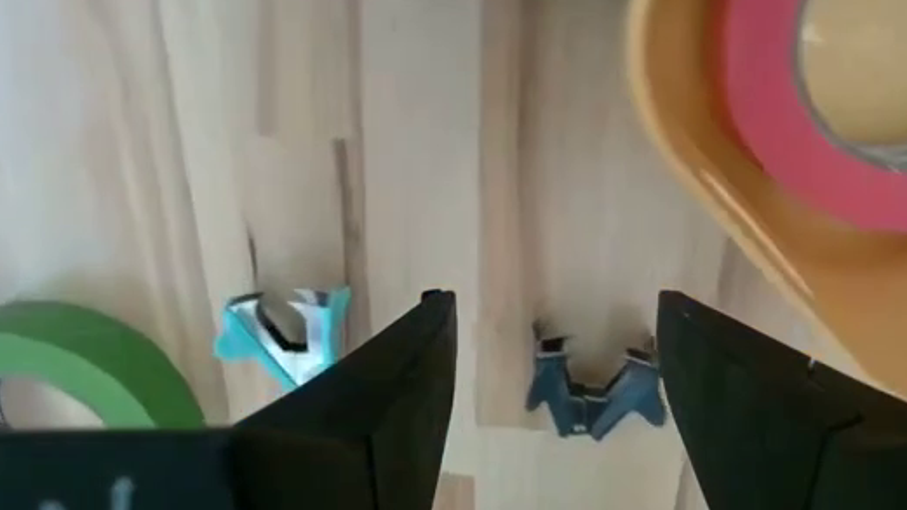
Does the end effector need a leftward or rightward shift to align with the pink tape roll at (853, 96)? Right.
Distance, please: fingertips to the dark blue staple remover at (596, 395). I need it in centimeters. Roughly is fine. Approximately 13 cm.
How much higher or lower than the tool line is the pink tape roll at (853, 96), as seen by the wrist camera? I need it in centimeters. Roughly is fine. Up 3 cm.
